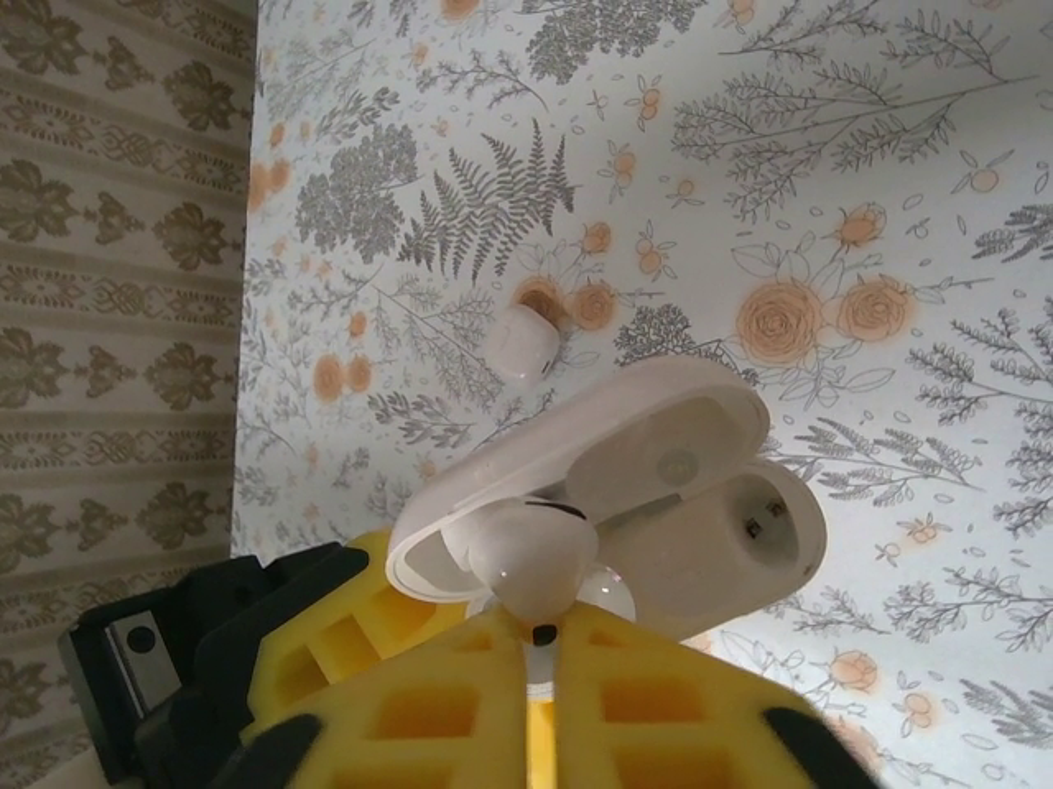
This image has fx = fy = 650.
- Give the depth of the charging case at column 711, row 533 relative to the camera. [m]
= 0.098
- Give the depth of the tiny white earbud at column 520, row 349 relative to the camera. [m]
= 0.379
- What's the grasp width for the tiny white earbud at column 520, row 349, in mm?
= 43
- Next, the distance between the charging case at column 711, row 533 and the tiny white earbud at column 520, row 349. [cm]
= 28.7
